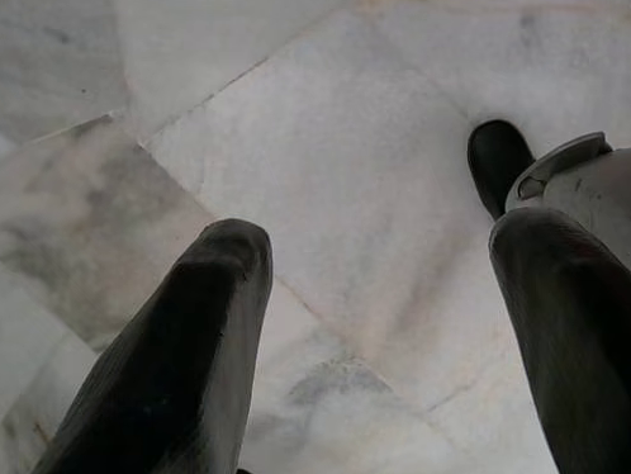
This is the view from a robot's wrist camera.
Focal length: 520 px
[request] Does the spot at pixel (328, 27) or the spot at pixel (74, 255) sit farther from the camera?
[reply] the spot at pixel (74, 255)
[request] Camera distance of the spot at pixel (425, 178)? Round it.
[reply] 0.62 meters
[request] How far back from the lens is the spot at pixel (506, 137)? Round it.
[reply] 0.57 meters
